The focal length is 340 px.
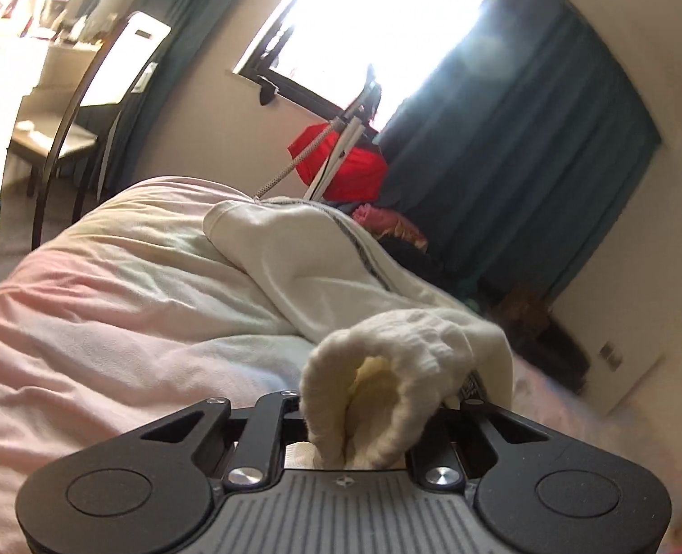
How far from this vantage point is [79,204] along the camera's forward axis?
116.6 centimetres

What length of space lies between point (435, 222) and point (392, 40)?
3.409 ft

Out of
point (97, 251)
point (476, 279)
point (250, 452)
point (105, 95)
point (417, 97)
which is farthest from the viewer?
point (476, 279)

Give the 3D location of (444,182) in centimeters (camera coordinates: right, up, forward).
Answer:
(53.2, 49.2, 164.4)

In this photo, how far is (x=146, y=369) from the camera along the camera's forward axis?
20.3 centimetres

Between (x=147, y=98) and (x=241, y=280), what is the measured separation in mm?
1560

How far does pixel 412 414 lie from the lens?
2.86 inches

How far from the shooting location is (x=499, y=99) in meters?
1.441

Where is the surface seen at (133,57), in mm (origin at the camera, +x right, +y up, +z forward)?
(-735, 793, 844)

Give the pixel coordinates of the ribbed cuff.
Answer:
(388, 371)

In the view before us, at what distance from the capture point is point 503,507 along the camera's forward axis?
4.5cm

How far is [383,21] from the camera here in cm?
142.4

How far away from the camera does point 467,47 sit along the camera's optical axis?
1.334 meters

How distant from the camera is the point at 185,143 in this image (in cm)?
150.8

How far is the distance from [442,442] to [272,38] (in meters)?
1.917

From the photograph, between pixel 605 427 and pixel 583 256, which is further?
pixel 583 256

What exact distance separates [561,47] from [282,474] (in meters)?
2.279

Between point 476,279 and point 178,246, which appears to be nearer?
point 178,246
